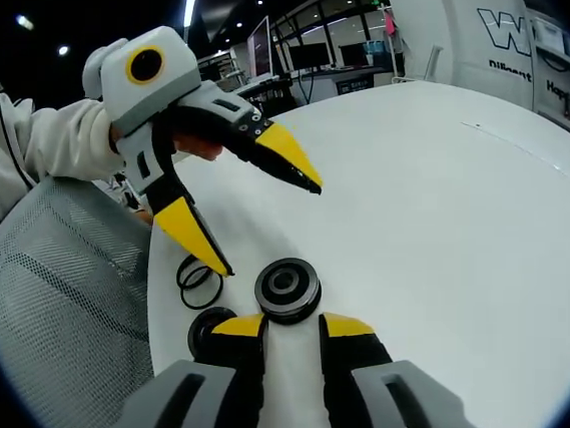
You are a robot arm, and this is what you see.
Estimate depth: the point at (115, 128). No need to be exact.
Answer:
About 11cm.
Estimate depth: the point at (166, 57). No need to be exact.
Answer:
About 10cm.
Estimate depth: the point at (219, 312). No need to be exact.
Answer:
About 12cm.
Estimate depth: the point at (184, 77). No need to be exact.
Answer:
About 12cm.
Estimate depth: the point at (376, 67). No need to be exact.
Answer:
About 173cm.
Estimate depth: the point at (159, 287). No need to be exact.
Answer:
About 18cm.
